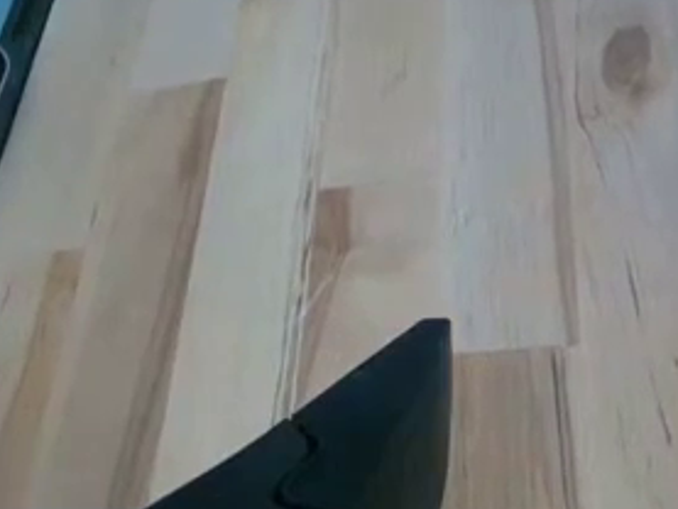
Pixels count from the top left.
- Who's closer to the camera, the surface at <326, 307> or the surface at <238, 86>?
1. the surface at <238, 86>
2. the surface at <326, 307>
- 2.
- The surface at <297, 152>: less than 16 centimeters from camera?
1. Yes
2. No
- 2.
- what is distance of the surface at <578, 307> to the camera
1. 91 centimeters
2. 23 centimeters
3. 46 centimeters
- 2.
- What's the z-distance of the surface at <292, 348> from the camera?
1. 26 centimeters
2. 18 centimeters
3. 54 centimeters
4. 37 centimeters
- 1.
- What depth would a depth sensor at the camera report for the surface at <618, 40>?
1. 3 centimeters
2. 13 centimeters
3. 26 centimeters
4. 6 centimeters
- 3.
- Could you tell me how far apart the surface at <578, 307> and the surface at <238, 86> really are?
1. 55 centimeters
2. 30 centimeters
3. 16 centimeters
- 3.
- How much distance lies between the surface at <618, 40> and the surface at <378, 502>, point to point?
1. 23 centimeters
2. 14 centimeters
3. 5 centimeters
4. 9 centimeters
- 1.
